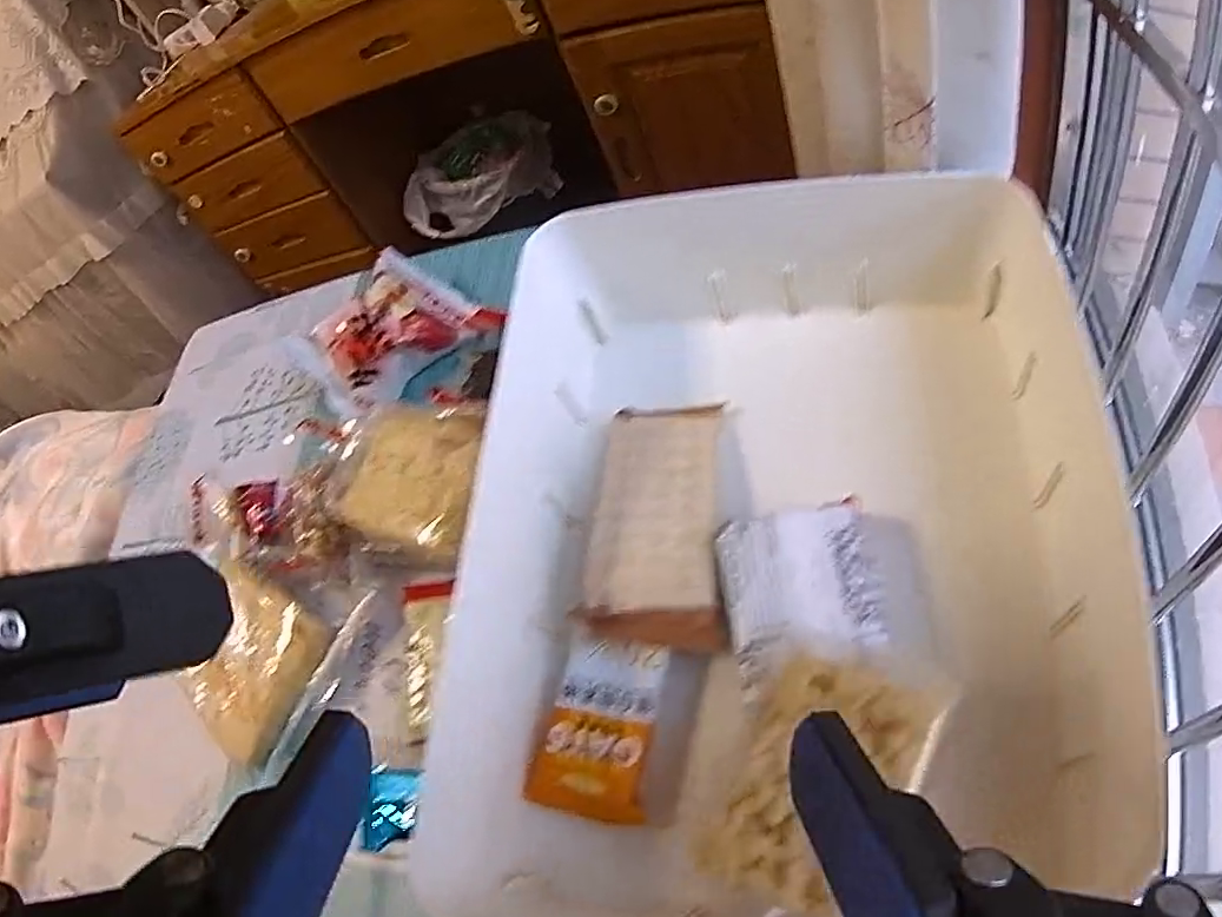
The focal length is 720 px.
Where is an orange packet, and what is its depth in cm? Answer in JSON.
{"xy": [600, 726], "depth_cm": 29.1}
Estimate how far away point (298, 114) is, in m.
0.991
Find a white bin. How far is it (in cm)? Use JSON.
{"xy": [887, 337], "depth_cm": 34.5}
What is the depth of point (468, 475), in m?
0.316
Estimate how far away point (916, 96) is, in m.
0.339
